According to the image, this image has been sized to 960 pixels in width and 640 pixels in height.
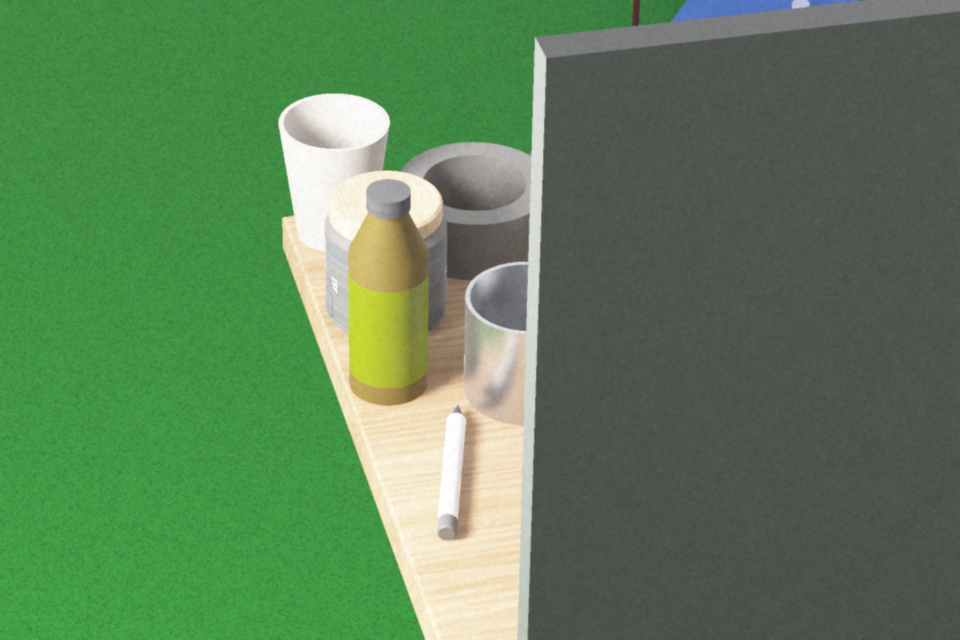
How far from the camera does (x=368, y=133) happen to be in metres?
2.370

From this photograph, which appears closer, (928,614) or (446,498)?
(928,614)

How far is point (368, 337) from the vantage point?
218.4 cm

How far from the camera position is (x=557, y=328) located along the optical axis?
160.0cm

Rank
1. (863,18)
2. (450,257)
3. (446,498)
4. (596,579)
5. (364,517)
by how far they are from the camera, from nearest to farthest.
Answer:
(863,18) → (596,579) → (446,498) → (450,257) → (364,517)

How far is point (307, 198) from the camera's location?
2340 millimetres

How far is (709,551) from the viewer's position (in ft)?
5.605

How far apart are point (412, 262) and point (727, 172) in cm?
60.6

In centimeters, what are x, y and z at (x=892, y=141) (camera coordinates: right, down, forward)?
(20.2, -8.7, 158.6)

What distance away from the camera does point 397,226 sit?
2.146 meters

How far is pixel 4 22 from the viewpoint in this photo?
3.898m

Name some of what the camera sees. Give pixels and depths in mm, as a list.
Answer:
- bottle [388, 300]: 2163 mm

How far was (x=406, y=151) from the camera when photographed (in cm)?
367.1

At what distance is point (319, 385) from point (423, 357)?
1.098 meters

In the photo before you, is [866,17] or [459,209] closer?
[866,17]

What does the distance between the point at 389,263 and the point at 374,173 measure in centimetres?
14.5

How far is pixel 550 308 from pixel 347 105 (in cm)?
80.2

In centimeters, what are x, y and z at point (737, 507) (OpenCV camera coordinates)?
(13.5, 9.8, 169.6)
